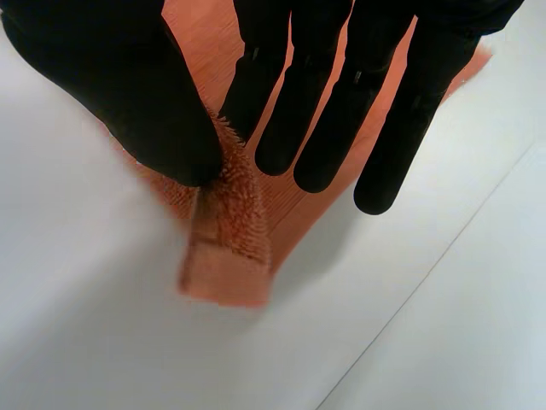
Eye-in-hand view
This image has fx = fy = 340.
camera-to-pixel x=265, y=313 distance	7.5 in.
